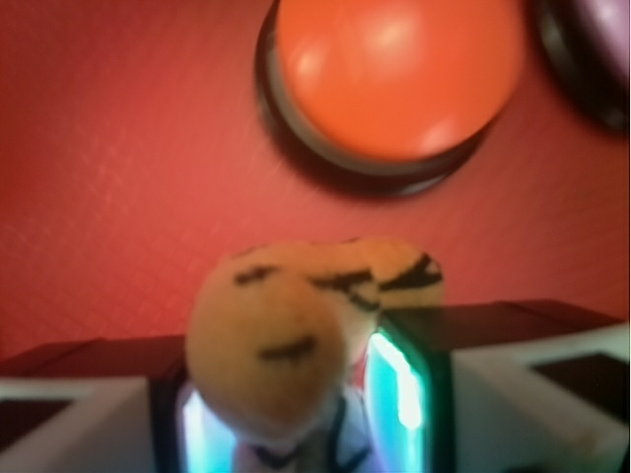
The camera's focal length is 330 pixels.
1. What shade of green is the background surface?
It isn't green; it's red.
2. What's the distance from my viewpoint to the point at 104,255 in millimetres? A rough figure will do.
130 millimetres.
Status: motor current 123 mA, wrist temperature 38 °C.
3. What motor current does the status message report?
123 mA
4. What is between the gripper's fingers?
A small, soft-looking yellow-orange object with black markings is between the fingers.
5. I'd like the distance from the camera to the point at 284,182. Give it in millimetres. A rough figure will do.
129 millimetres.
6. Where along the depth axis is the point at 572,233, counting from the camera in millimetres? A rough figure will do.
129 millimetres.
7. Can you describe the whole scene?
A gripper with glowing blue-green light near its fingers is around a yellow-orange object with black markings, over a red surface. An orange dome with a dark rim sits at the top, and part of a pale purple one shows in the top right corner. The view is close up and rather blurry.
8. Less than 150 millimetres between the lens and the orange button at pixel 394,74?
Yes.
